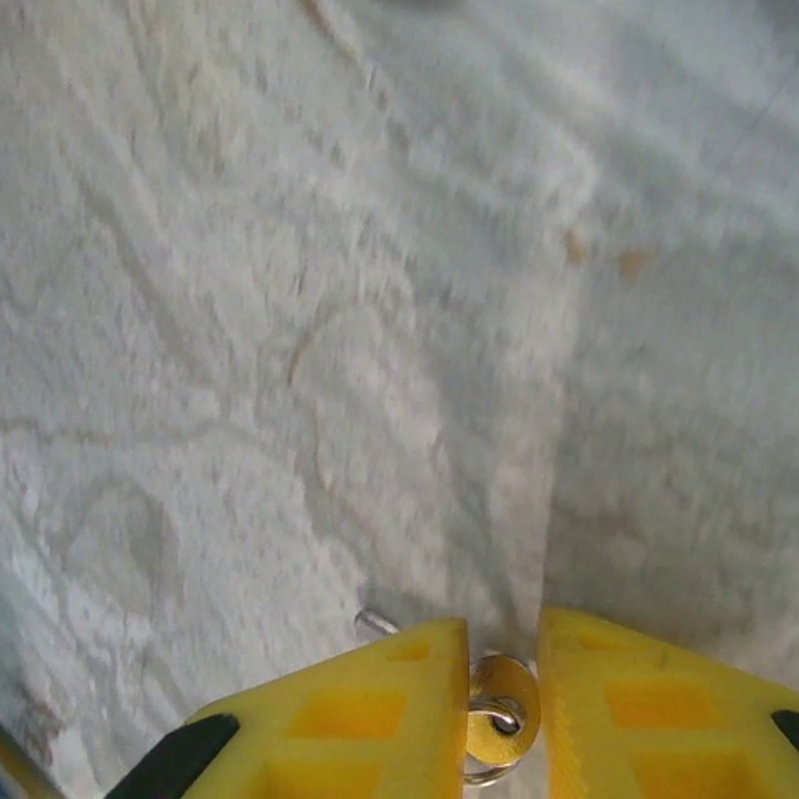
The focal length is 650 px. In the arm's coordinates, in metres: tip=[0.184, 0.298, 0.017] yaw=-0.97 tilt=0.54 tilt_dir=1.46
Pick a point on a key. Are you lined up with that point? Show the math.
Key: pixel (498, 713)
Spot straight below the gripper: (515, 635)
Gap right in the picture ≈ 0.000 m
Gap up in the picture ≈ -0.009 m
Picture right, in the arm's axes = (cos(yaw), sin(yaw)) = (cos(-0.97), sin(-0.97)) = (0.565, -0.825)
Picture up, in the arm's axes = (-sin(yaw), cos(yaw)) = (0.825, 0.565)
Move = gap right * picture right + gap up * picture up = 0.000 * (0.565, -0.825) + (-0.009) * (0.825, 0.565) = (-0.007, -0.005) m
Target = tip + move = (0.184, 0.298) + (-0.007, -0.005) = (0.177, 0.293) m
Distance to move = sqrt((-0.007)^2 + (-0.005)^2) = 0.009 m
Lined up (within 0.02 m)? 0.009 < 0.02, so yes
